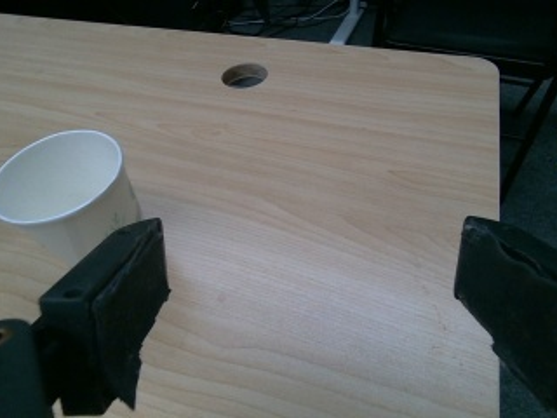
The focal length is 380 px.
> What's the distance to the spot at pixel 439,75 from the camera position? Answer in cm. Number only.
38.0
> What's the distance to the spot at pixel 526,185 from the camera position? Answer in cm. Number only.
111.3
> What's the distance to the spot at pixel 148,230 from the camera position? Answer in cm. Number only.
8.9
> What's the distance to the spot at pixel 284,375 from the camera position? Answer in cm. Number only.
20.7
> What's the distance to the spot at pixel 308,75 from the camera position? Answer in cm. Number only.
39.9
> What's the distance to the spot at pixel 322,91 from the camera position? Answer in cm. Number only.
37.8
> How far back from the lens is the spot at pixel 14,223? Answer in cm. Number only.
18.6
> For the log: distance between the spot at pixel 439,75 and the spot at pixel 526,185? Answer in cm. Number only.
93.2
